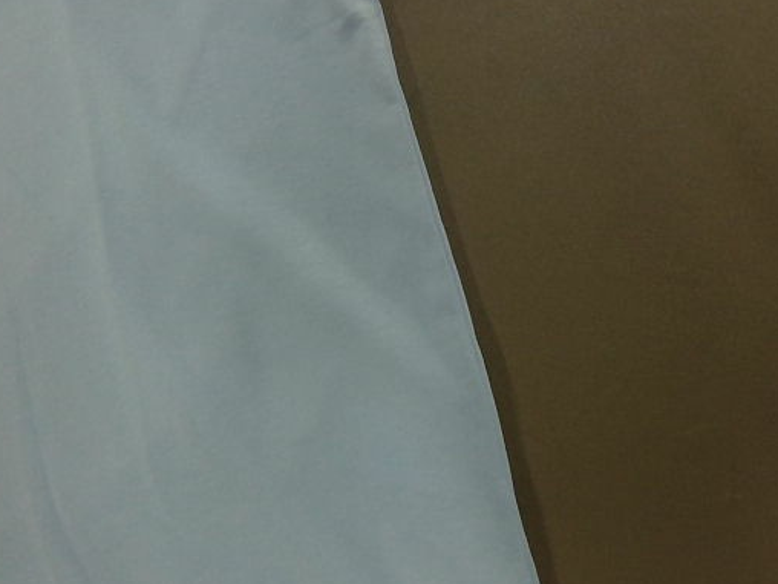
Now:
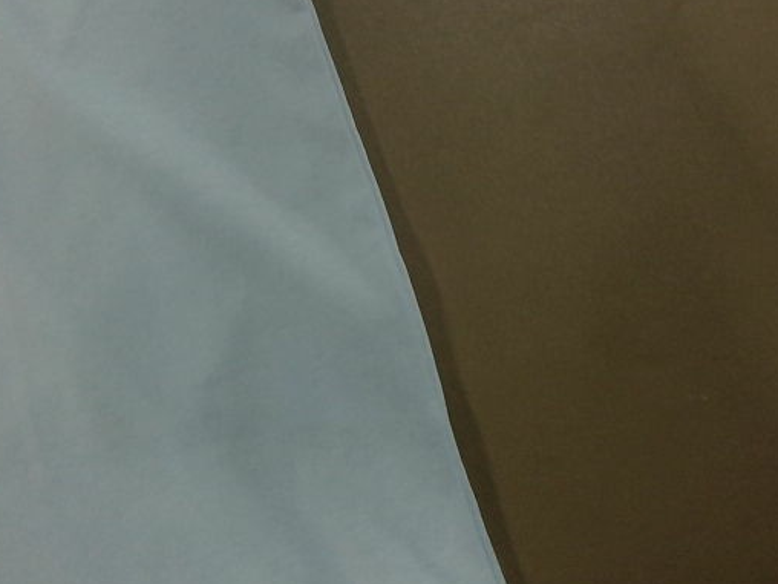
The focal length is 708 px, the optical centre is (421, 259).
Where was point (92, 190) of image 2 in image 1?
[201, 256]
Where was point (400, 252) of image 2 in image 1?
[477, 340]
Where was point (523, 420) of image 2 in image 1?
[578, 500]
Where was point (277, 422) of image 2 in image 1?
[364, 481]
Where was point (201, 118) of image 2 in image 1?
[300, 198]
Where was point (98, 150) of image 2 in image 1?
[206, 219]
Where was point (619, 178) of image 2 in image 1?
[678, 291]
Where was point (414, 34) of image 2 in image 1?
[498, 135]
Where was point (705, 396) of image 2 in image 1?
[739, 494]
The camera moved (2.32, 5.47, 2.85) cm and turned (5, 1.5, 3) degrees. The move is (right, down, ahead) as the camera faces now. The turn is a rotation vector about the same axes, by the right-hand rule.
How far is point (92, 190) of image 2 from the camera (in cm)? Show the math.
Same point in image 1: (201, 256)
Lens distortion: small
Corrected for the turn = (201, 256) rotated by (-5, -1.5, -3) degrees = (181, 330)
Disparity in y = 330 − 190 = 140 px
Pixels from centre = 330 − 259 = 71 px
Depth = (focal length × move down − pixels from centre × move ahead) ÷ disparity = (708 × 5.47 − 71 × 2.85) ÷ 140 = (3872.76 − 202.35) ÷ 140 = 3670.41 ÷ 140 = 26.2 cm
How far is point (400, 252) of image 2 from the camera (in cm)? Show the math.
Same point in image 1: (477, 340)
Lens distortion: small
Corrected for the turn = (477, 340) rotated by (-5, -1.5, -3) degrees = (465, 401)
Disparity in y = 401 − 252 = 149 px
Pixels from centre = 401 − 259 = 142 px
Depth = (focal length × move down − pixels from centre × move ahead) ÷ disparity = (708 × 5.47 − 142 × 2.85) ÷ 149 = (3872.76 − 404.7) ÷ 149 = 3468.06 ÷ 149 = 23.3 cm
